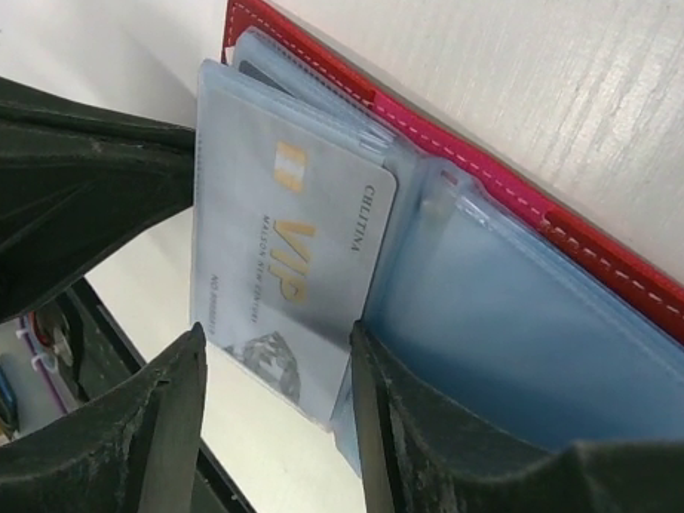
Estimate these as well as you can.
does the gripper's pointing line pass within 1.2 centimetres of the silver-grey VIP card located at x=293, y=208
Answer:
No.
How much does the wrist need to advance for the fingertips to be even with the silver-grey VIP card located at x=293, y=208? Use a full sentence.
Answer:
Looking down the gripper's axis, the fingertips are behind the silver-grey VIP card located at x=293, y=208 by 2.2 centimetres.
